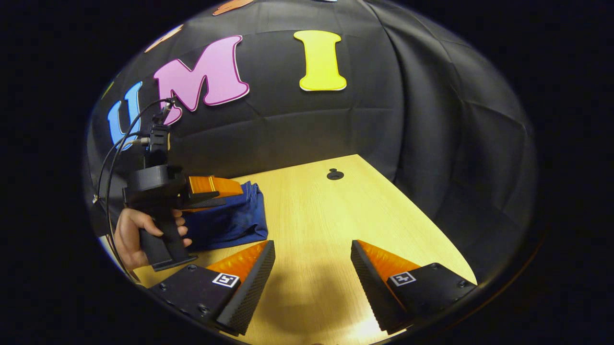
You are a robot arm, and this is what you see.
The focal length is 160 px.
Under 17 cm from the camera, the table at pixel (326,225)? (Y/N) N.
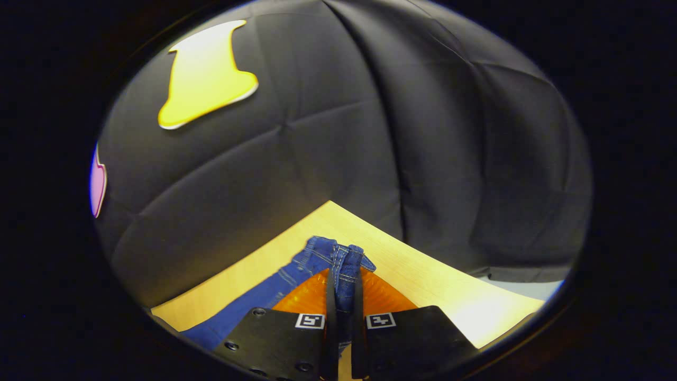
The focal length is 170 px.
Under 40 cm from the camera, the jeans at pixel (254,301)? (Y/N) Y.
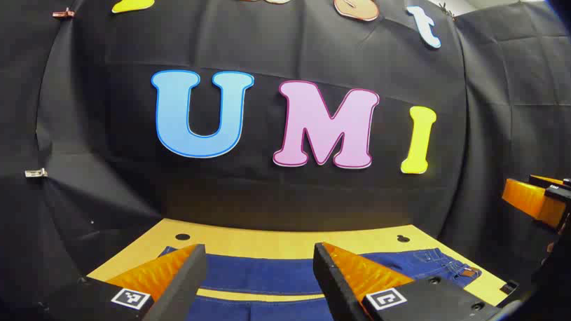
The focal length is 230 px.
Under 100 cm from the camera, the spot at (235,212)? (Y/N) Y.
